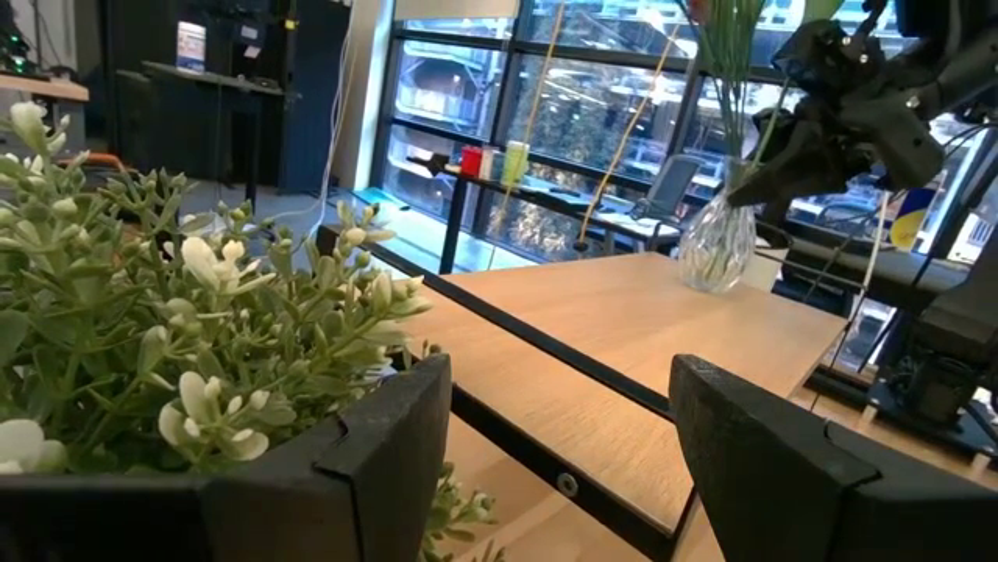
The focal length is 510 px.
Which half of the photo should I crop off to remove the leaf at x=16, y=325, right or left? left
In which direction, rightward or leftward from the camera, would a sideways sweep of the leaf at x=16, y=325 bring it into contact with the potted plant at x=215, y=437? rightward
Pulling the potted plant at x=215, y=437 toward the side edge of the photo it's farthest from: left or right? right
